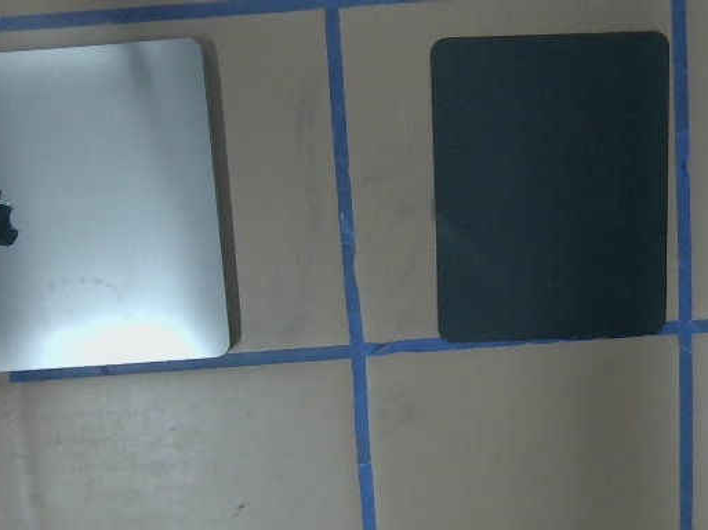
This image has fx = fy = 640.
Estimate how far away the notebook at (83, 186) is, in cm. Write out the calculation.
Actual span ≈ 21.5 cm
Edges: (73, 47), (97, 365)
Apparent span = √((97 − 73)² + (365 − 47)²) = 319 px
Depth = focal length × actual span ÷ apparent span = 640 × 21.5 ÷ 319 = 43.1 cm
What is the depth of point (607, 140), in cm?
44.3
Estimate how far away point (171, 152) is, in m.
0.436
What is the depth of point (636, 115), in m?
0.442
